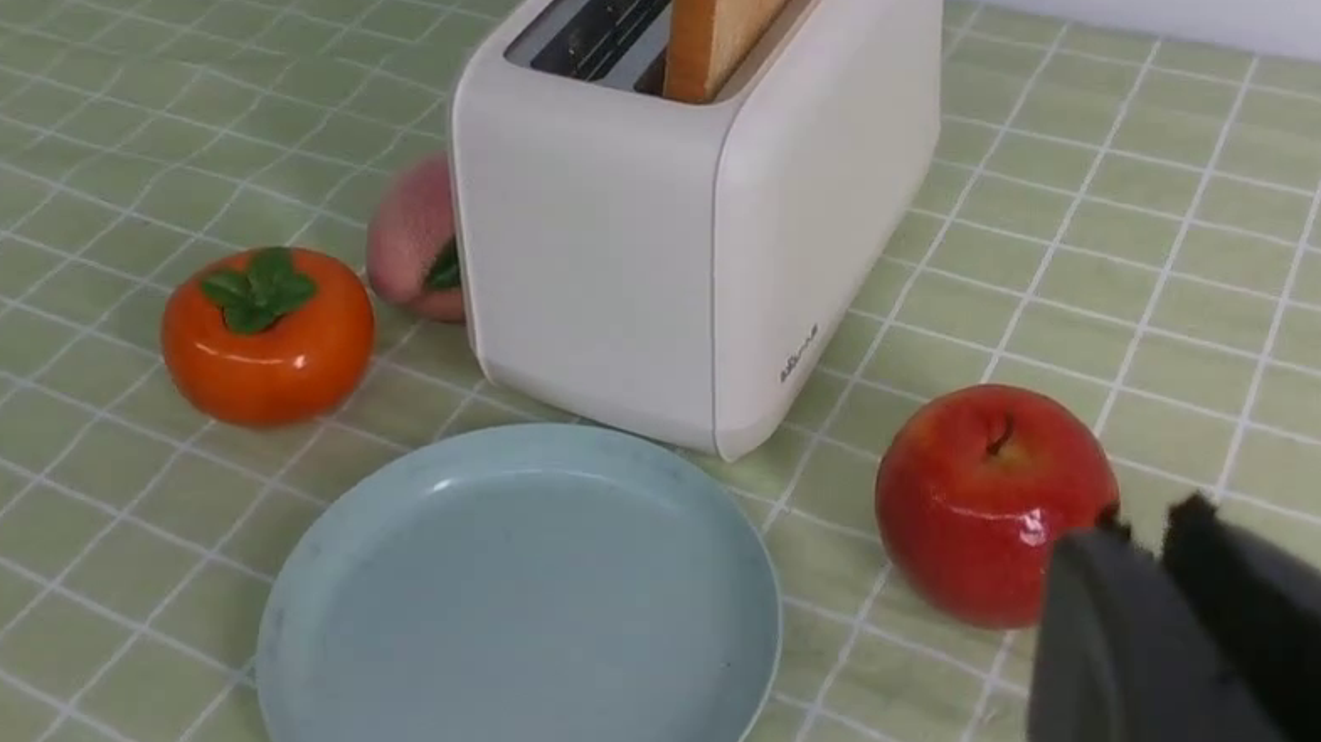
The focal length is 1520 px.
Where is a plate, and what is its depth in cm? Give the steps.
Position in the image: (525, 616)
Opposite edges: (259, 636), (781, 636)
Apparent size = 781 - 259 = 522 px
Physical size ≈ 18.8 cm
Depth = focal length * physical size / apparent size = 1520 * 18.8 / 522 = 54.7 cm
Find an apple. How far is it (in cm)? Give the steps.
Position in the image: (997, 482)
Opposite edges: (916, 592), (1061, 404)
Apparent size = sqrt((1061 - 916)^2 + (592 - 404)^2) = 237 px
Physical size ≈ 8.1 cm
Depth = focal length * physical size / apparent size = 1520 * 8.1 / 237 = 51.9 cm
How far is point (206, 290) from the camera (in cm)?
64.1
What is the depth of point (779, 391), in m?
0.580
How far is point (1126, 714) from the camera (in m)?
0.086
